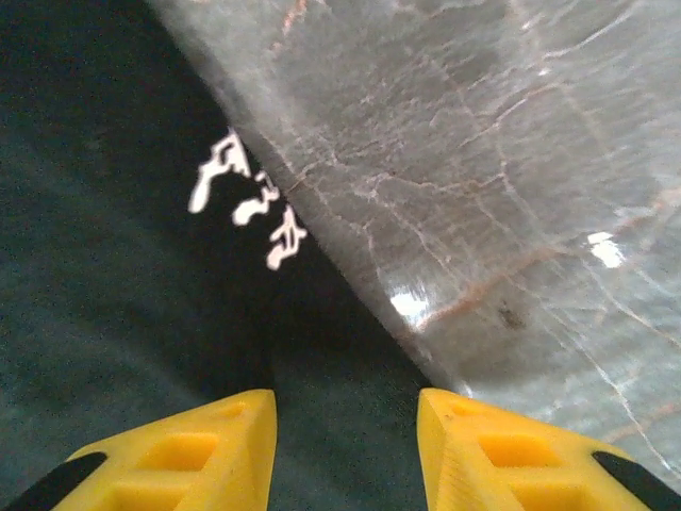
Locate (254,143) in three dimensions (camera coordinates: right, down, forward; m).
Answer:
(-0.017, -0.021, 0.079)

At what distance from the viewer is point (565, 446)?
6.5 centimetres

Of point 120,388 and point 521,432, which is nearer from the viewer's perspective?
point 521,432

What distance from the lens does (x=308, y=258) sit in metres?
0.09

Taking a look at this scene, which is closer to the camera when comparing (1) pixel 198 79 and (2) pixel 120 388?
(1) pixel 198 79

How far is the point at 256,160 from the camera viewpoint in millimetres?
80

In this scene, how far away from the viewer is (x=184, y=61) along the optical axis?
0.07m

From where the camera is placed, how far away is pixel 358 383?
9.9cm

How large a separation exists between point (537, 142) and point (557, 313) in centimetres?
3.7

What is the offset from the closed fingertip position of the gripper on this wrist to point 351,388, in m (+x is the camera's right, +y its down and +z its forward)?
(0.001, -0.003, 0.006)

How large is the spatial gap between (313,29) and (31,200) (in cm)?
6.9

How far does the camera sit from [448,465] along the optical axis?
7.0 cm

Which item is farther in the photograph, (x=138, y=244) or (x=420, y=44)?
(x=138, y=244)

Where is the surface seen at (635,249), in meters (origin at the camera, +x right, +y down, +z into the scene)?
(0.055, 0.000, 0.078)

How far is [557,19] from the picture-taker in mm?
64

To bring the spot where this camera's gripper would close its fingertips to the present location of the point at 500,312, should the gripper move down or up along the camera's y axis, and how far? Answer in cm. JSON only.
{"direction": "up", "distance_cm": 2.2}

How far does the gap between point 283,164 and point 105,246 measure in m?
0.04

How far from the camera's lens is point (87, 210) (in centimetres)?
8.7

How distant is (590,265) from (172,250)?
8.5cm

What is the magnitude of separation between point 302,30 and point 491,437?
75 millimetres

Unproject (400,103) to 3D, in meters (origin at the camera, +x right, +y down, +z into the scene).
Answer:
(0.010, -0.026, 0.072)

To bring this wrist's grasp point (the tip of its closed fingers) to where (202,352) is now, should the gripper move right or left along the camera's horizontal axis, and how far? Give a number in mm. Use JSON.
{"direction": "left", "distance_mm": 34}

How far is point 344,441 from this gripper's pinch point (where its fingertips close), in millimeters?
19

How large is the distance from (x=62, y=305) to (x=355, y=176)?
0.248 feet

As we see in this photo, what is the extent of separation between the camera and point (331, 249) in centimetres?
8.7
